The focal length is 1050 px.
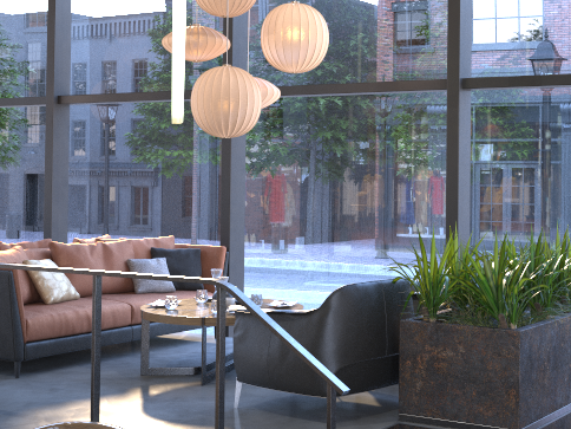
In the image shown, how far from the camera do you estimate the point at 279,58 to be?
22.9 feet

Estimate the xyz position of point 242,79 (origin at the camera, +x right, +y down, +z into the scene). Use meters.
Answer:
(-0.28, -0.88, 6.82)

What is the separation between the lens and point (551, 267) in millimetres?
5879

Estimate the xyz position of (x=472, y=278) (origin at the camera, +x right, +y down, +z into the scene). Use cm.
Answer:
(104, 35, 576)

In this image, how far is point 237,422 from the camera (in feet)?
18.7

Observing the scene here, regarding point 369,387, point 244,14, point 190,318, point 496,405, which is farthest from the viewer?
point 244,14

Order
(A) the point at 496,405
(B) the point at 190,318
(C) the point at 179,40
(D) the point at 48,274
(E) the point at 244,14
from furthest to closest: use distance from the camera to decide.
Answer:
(E) the point at 244,14, (D) the point at 48,274, (B) the point at 190,318, (A) the point at 496,405, (C) the point at 179,40

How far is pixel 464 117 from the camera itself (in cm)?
749

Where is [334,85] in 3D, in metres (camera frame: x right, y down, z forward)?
(0.38, -1.00, 8.09)

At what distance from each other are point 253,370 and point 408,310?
94 centimetres

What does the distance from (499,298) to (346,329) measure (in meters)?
0.83

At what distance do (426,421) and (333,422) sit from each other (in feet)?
4.57

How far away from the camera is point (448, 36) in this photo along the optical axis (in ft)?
24.5

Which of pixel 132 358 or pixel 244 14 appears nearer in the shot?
pixel 132 358

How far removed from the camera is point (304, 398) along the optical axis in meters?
6.27

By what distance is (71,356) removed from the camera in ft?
25.5

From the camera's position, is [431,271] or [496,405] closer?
[496,405]

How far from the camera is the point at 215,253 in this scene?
8593 mm

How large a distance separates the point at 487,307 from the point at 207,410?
1.69m

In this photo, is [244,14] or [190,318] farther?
[244,14]

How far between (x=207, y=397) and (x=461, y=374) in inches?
64.8

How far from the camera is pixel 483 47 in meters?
7.51

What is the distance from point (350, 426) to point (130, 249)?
3311 millimetres
